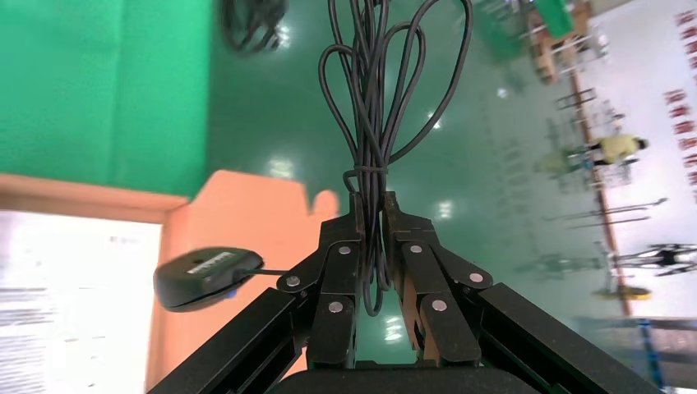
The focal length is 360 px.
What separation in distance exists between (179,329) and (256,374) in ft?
1.26

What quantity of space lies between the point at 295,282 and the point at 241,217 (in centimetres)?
35.4

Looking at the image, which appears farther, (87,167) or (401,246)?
(87,167)

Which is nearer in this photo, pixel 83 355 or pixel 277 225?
pixel 83 355

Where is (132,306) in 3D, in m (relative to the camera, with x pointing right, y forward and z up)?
(-0.233, 0.380, -0.113)

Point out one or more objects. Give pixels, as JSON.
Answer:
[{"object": "mouse", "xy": [205, 277]}]

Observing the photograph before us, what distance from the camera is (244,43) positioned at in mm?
570

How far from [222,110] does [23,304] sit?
0.32m

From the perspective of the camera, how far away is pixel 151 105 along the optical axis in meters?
0.44

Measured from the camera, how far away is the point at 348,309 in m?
0.09

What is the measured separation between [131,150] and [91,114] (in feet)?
0.17

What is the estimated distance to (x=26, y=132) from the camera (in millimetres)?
349

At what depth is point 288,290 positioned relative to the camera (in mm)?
98

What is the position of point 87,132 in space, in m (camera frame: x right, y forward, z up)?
(-0.286, 0.386, 0.074)

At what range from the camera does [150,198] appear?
37.5 centimetres

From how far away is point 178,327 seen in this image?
0.41 meters

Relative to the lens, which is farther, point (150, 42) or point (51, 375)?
point (150, 42)

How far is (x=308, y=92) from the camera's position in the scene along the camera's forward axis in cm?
65.8
